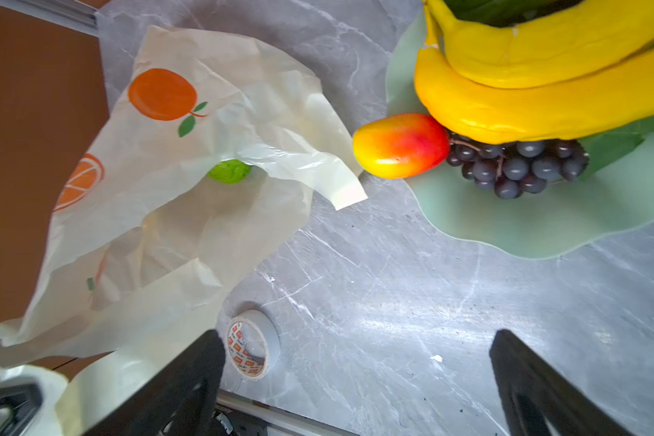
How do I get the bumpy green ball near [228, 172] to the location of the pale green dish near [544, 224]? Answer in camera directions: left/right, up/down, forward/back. 33.7 centimeters right, then 5.2 centimeters down, then 15.7 centimeters back
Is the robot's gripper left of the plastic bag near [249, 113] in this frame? no
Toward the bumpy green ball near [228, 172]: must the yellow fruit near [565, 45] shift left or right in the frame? left
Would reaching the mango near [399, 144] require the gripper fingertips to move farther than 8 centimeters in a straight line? yes
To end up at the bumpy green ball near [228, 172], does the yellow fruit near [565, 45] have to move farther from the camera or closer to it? farther
